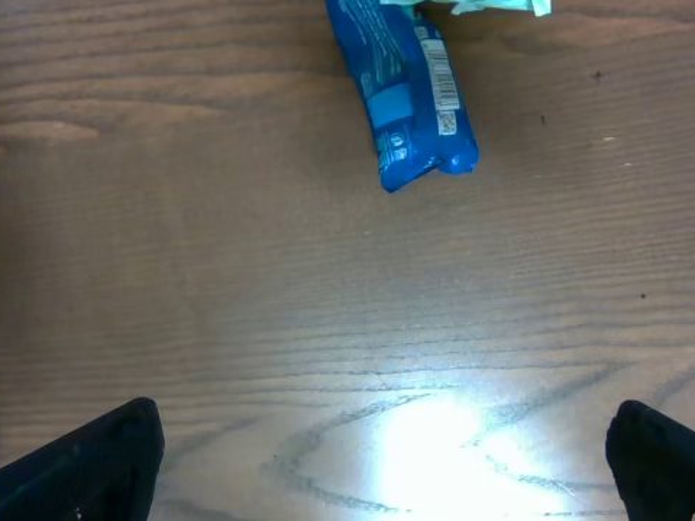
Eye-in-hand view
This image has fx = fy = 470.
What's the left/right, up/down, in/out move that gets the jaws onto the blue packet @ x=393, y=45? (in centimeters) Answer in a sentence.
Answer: Using the gripper's own axes, the move from the fingertips to the blue packet is 0.6cm to the right, 6.6cm up and 18.6cm forward.
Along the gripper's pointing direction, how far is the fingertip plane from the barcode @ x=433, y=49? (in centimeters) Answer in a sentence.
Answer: The approach depth from the fingertips to the barcode @ x=433, y=49 is about 18.4cm.
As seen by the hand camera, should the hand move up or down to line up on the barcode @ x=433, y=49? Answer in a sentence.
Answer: For pointing at the barcode @ x=433, y=49, the required shift in the wrist image is up.
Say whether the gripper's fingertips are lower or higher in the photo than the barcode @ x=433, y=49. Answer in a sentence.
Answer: In the photo, the gripper's fingertips appear lower than the barcode @ x=433, y=49.
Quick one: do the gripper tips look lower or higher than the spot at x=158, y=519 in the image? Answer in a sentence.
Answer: The gripper tips are higher in the image.
